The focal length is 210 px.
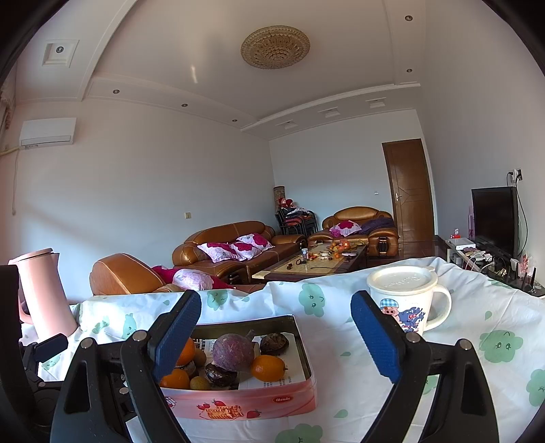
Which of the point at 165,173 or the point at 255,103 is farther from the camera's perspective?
the point at 255,103

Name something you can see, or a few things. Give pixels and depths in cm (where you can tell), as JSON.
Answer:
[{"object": "tin", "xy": [300, 344]}, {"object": "purple fruit", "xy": [233, 352], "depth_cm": 19.6}]

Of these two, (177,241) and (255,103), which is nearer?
(177,241)

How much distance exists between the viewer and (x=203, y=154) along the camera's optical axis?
10.424ft

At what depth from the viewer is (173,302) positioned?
1.206ft

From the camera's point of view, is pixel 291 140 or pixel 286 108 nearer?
pixel 286 108

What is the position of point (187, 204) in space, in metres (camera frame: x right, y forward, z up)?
(-1.289, 2.884, 0.439)

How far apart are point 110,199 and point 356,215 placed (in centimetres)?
398.7

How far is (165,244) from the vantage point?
8.286 ft

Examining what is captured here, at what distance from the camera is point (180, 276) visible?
4.539ft

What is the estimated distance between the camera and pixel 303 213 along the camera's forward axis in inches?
170.24

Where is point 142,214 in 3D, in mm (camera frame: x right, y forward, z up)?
(-1676, 2257, 260)

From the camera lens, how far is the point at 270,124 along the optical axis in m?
3.94

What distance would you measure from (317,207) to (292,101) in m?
2.29

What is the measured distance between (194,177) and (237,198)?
101.9 cm

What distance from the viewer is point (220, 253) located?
8.131ft

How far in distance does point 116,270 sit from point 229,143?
3.33m

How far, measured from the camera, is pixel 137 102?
79.68 inches
